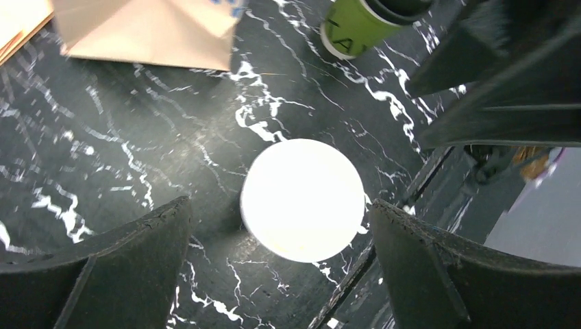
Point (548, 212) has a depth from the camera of 44.9 centimeters.
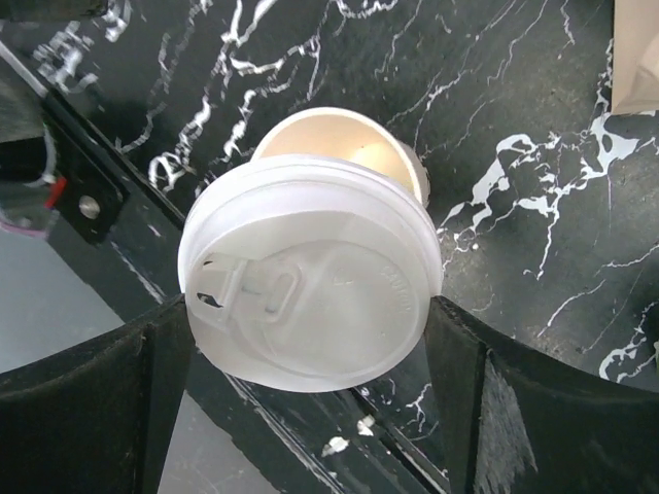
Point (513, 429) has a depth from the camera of 7.7 centimeters.
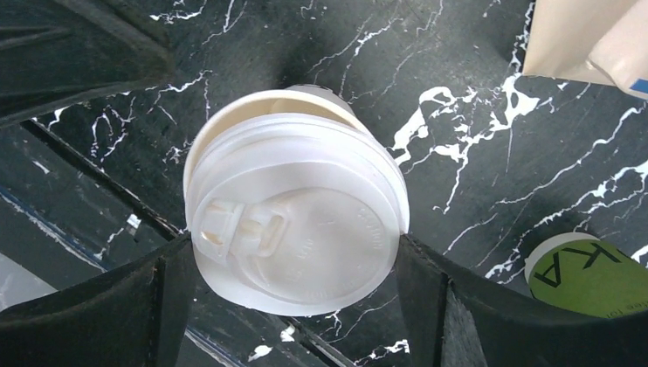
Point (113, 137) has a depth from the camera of 27.1 centimeters.
